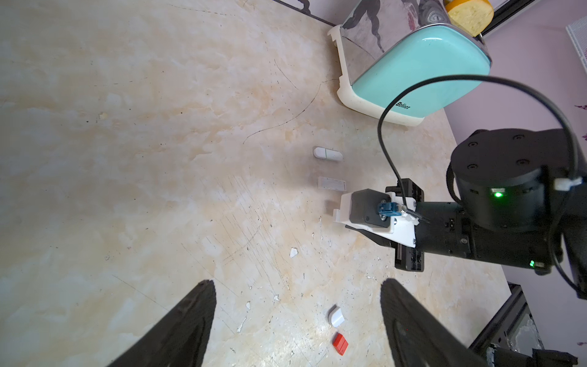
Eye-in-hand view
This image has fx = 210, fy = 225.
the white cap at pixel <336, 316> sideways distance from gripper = Right 0.055 m
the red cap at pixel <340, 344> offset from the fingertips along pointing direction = 0.087 m
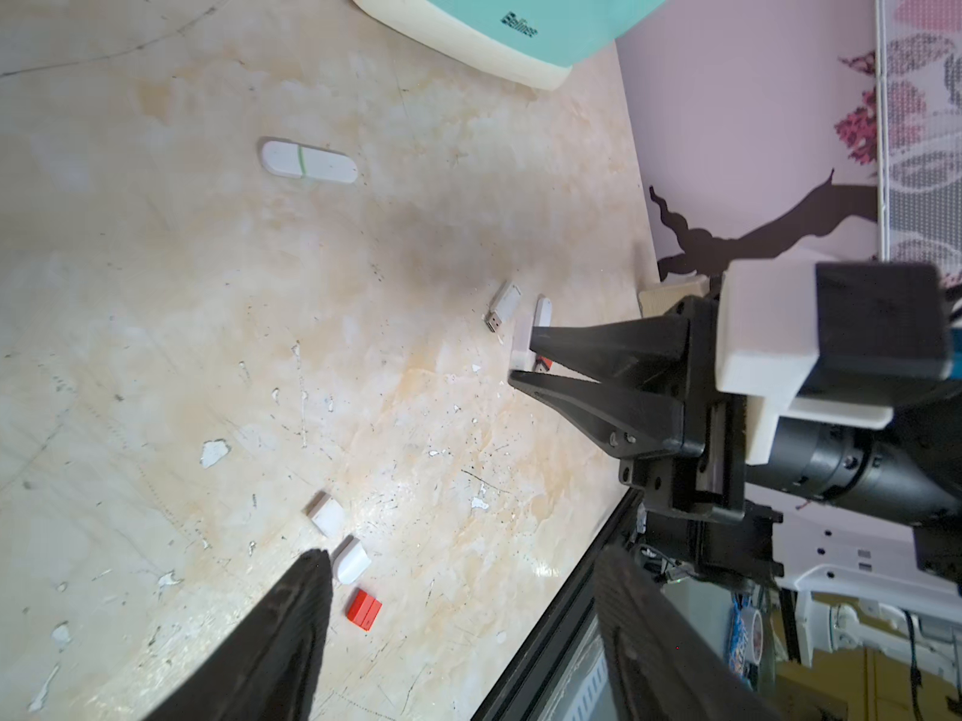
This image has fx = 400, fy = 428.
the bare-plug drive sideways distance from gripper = Right 0.042 m
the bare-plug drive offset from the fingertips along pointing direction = 0.283 m
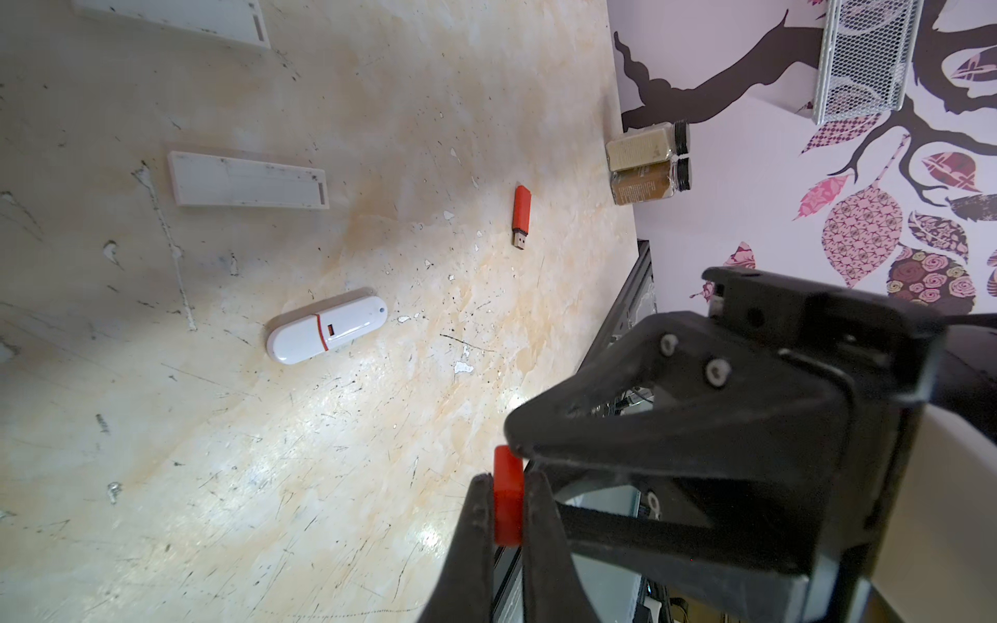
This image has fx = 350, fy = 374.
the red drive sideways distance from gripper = Right 0.019 m
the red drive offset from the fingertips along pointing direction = 0.254 m
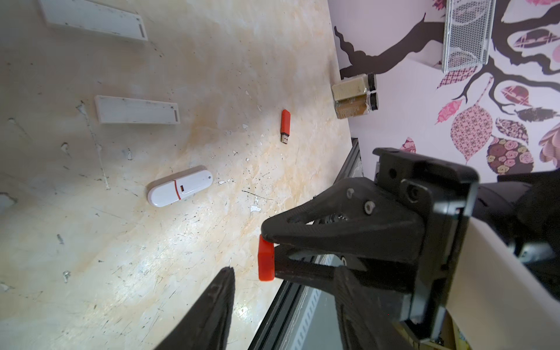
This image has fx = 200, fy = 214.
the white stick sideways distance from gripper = Left 0.092 m
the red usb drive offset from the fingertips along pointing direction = 0.262 m
